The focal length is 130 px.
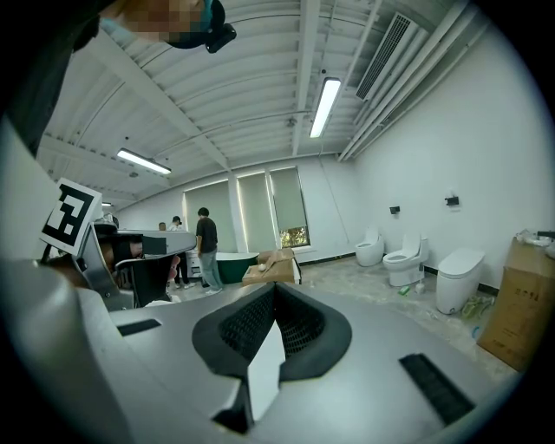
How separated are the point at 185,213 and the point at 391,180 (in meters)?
5.002

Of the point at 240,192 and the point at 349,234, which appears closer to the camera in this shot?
the point at 349,234

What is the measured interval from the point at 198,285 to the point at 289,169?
139.87 inches

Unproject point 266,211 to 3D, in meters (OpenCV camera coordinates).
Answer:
(-0.278, -0.195, 3.247)

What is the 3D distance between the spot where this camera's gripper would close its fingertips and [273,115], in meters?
2.101

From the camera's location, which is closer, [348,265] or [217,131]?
[217,131]

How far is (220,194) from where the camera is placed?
332.5 cm

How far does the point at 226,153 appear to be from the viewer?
2.644m

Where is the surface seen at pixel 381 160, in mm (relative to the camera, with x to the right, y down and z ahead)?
(2009, -1122, 2017)

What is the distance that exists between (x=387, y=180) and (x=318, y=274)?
2.239m

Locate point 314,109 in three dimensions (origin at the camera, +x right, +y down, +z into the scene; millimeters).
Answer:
(580, -1736, 1687)

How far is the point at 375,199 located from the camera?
95.78 inches

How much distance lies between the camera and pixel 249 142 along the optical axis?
243.0 cm

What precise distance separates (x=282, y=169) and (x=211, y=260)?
268.7cm

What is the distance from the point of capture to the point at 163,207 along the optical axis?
10.810 ft

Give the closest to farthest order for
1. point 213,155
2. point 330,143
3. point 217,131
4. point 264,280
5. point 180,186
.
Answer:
point 264,280 < point 217,131 < point 213,155 < point 330,143 < point 180,186

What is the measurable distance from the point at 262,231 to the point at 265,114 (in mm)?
2470

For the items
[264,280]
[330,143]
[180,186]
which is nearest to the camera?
[264,280]

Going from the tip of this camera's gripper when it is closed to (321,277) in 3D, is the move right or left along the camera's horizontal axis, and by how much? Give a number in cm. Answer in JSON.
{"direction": "right", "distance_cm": 79.8}

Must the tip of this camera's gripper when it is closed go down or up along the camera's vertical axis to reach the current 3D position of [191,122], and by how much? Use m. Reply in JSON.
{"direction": "up", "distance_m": 1.502}

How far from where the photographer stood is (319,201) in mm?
3086

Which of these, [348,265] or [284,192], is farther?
[284,192]

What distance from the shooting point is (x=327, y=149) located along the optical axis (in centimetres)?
285.2

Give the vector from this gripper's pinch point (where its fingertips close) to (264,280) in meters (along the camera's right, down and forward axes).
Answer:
(-0.165, 0.768, 1.542)

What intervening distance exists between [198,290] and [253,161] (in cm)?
307.9

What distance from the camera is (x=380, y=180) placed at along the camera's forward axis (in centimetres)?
220.0

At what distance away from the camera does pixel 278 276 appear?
5.386 ft
